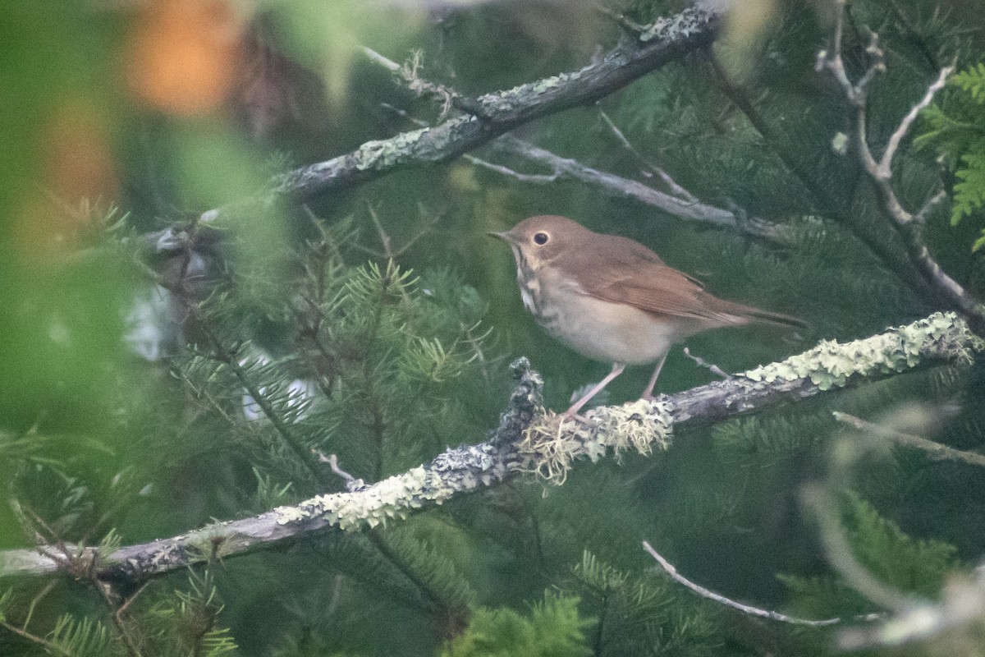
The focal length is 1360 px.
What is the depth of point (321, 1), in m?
0.55
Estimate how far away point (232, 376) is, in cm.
64.1
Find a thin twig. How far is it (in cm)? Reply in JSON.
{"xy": [730, 602], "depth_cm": 58.9}
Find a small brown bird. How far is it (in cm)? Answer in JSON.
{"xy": [614, 296], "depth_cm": 76.3}
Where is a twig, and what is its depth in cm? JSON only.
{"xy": [637, 191], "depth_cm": 74.7}
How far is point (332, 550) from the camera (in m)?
0.64
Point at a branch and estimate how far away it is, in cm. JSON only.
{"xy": [506, 110], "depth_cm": 72.7}
